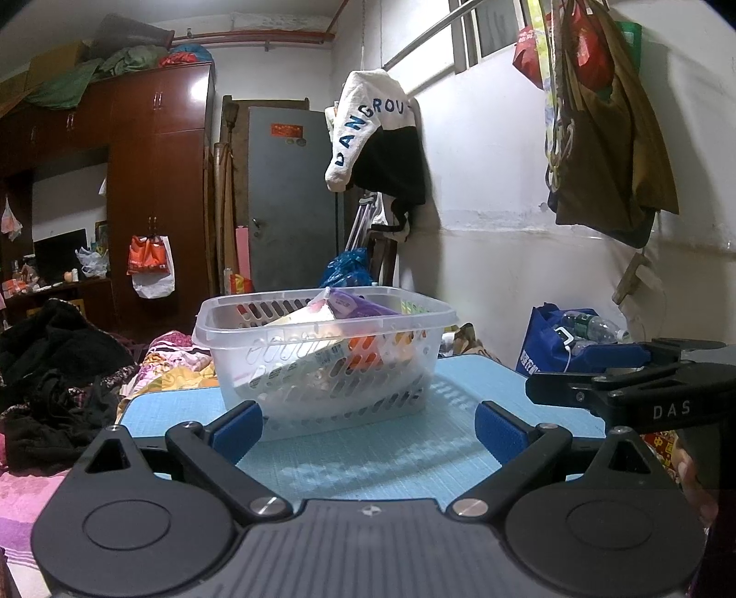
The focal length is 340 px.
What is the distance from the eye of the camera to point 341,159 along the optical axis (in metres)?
1.259

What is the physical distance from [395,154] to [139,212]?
1803 mm

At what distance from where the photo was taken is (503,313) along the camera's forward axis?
1123 mm

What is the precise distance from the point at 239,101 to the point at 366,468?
308.0cm

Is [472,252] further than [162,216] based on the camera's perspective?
No

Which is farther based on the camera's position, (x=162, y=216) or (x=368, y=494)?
(x=162, y=216)

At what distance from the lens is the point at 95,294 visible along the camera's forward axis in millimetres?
1923

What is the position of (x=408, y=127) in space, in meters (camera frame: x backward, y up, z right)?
(-1.402, 0.933, 0.182)

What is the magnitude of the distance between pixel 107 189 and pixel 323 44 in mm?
2221

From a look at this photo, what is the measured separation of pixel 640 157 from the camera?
0.439 m

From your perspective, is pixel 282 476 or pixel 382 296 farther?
pixel 382 296

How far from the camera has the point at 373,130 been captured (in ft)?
4.030

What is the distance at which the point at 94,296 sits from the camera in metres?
1.922

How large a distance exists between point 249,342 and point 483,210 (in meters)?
1.088

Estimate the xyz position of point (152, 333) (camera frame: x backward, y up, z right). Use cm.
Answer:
(-215.6, -4.3, -157.4)

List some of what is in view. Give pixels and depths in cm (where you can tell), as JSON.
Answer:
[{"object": "table", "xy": [392, 461], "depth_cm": 32.1}, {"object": "purple packet", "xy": [354, 304], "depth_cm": 41.4}, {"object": "clear slotted plastic basket", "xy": [323, 369]}]

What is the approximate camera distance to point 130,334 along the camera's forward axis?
2091 millimetres

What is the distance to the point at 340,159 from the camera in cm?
126.4
